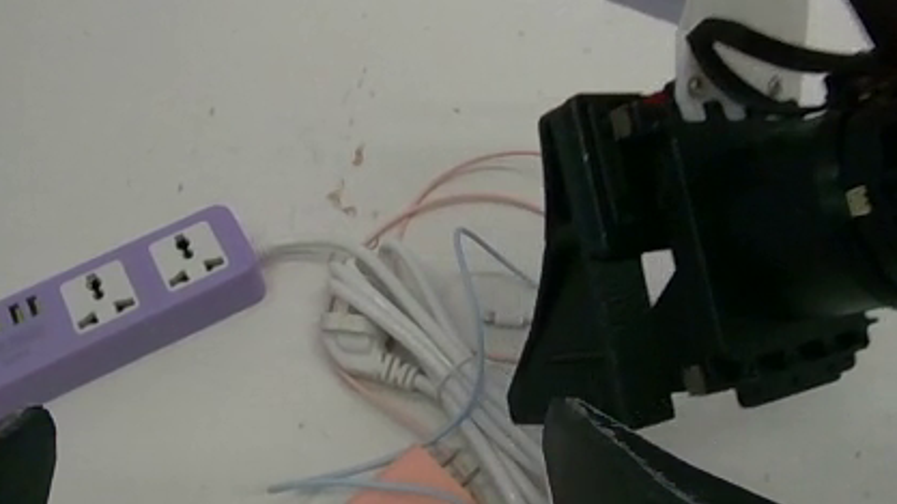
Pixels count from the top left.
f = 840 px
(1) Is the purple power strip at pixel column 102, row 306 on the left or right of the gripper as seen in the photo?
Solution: Left
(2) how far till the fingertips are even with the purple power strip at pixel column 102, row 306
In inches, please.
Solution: 7.5 in
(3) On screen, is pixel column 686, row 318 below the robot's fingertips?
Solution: No
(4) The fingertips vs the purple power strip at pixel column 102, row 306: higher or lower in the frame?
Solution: Lower
